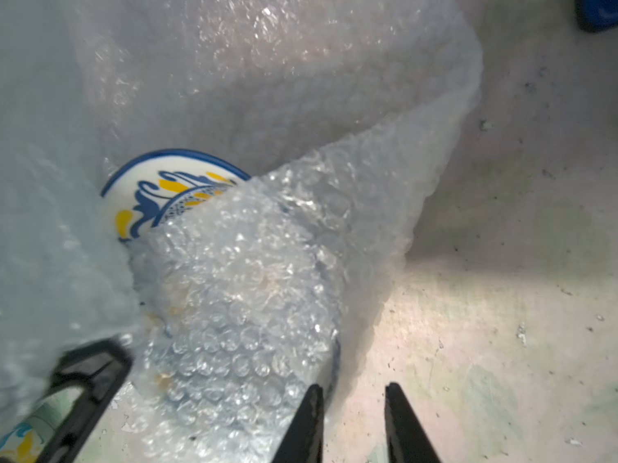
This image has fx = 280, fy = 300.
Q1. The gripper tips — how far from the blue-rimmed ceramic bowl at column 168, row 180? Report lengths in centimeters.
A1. My estimate: 10.7 centimeters.

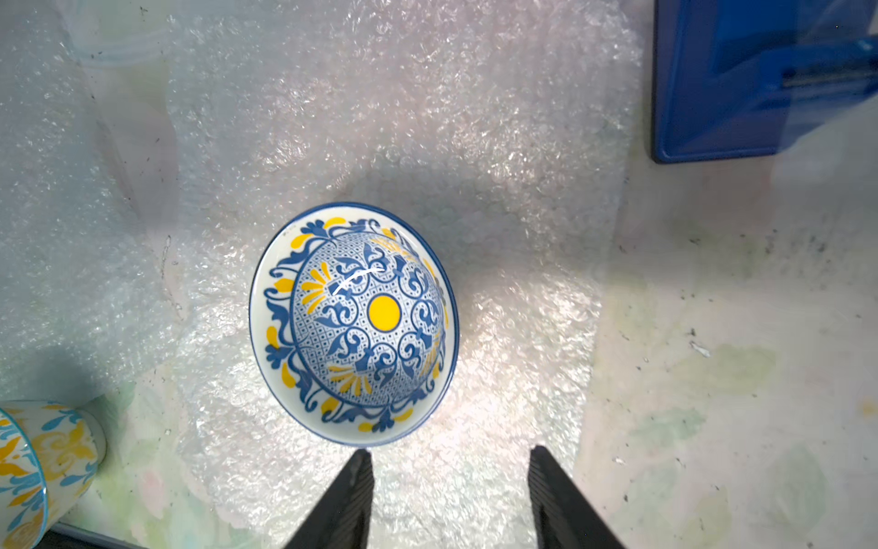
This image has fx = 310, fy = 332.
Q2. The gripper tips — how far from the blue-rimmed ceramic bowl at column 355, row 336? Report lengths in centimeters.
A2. My estimate: 11.7 centimeters.

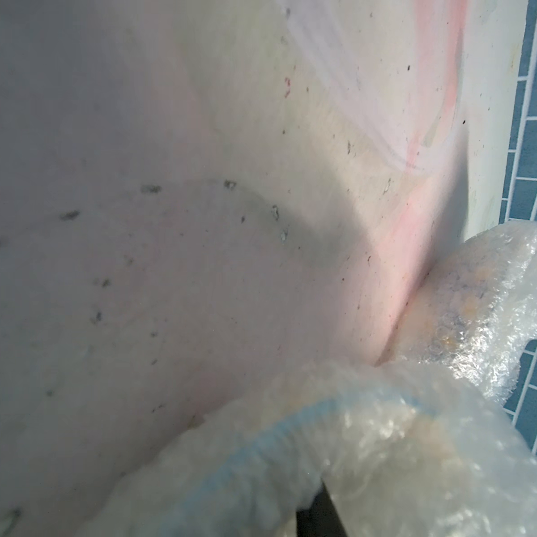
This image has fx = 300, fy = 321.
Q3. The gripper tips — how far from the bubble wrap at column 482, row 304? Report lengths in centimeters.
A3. My estimate: 18.3 centimeters.

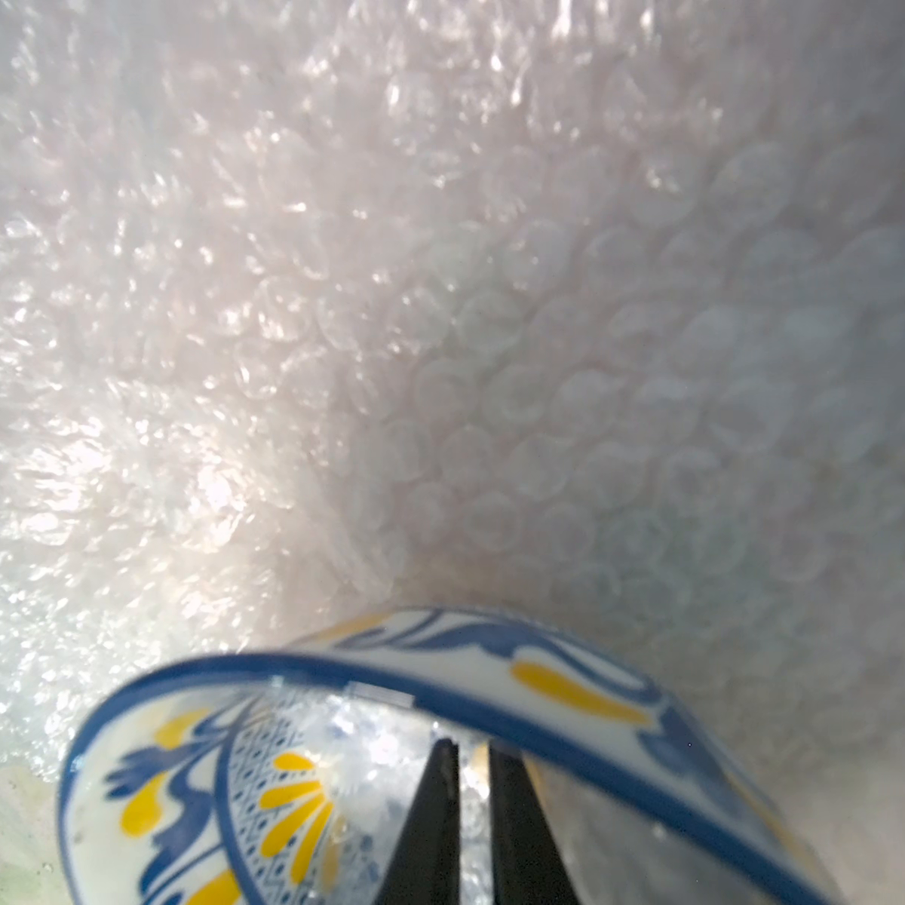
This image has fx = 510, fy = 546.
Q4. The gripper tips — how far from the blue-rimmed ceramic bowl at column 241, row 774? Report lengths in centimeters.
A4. My estimate: 5.2 centimeters.

